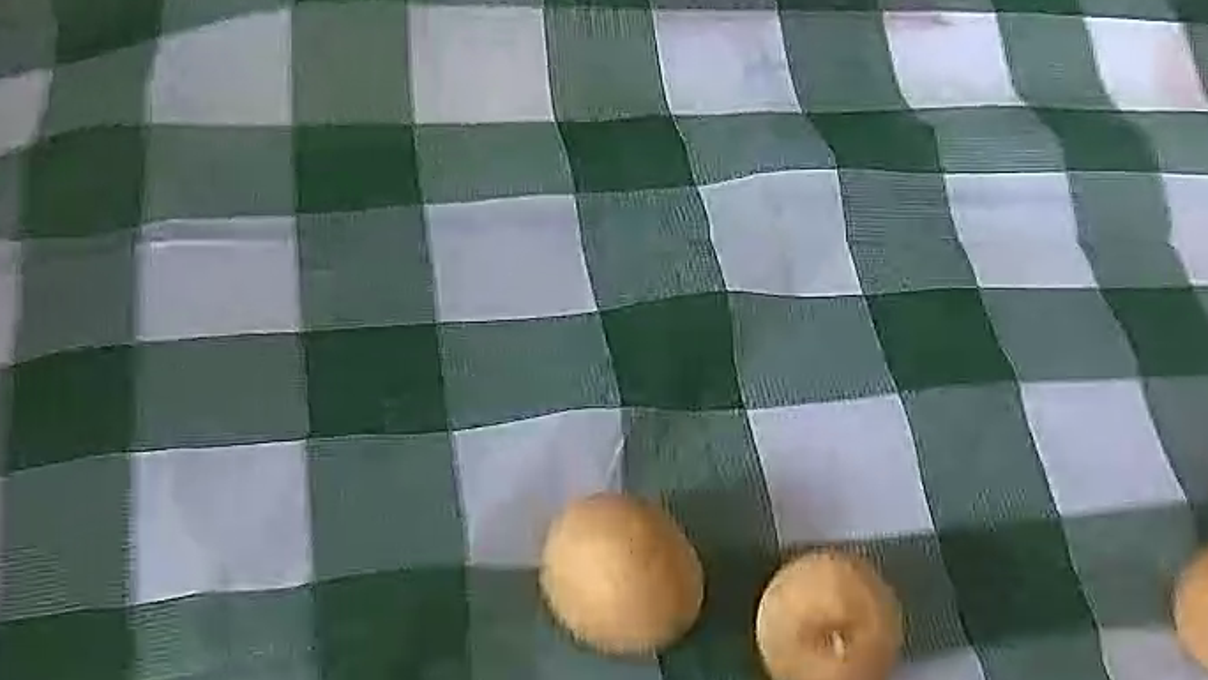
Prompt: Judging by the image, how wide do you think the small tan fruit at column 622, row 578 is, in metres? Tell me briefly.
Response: 0.029 m wide.

